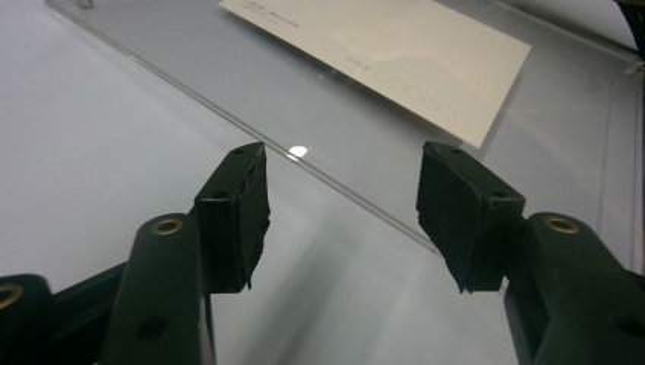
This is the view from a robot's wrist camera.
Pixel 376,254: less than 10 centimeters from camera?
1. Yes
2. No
2
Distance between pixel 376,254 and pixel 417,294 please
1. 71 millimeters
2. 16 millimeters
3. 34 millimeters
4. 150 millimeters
3
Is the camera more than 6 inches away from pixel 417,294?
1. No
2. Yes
2
